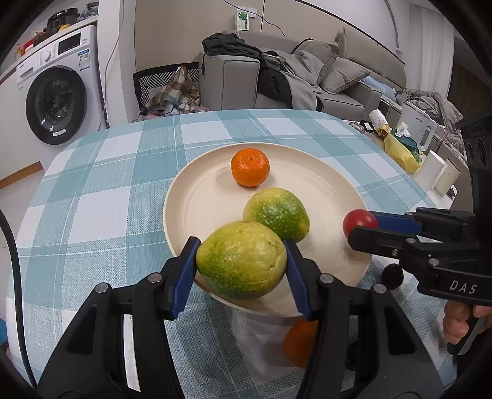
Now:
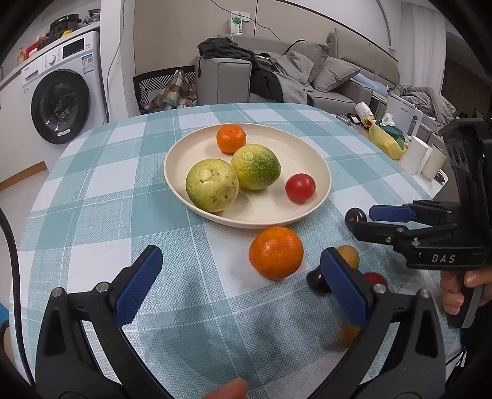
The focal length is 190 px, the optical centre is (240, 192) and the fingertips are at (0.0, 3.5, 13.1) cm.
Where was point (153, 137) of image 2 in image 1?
[150, 155]
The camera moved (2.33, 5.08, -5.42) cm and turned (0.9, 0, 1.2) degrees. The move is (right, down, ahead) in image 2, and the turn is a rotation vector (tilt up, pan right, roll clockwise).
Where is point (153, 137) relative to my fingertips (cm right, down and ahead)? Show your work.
Match in image 1: (150, 155)
Lens distortion: too large to triangulate
Depth ≈ 29.9 cm
Right of the camera ≈ -15.3 cm
Down from the camera ≈ -9.6 cm
From the fingertips = (right, down, depth) − fingertips = (-15.3, -9.6, 29.9) − (0.0, 3.5, 13.1) = (-15.3, -13.1, 16.8) cm
Between the fingers? no
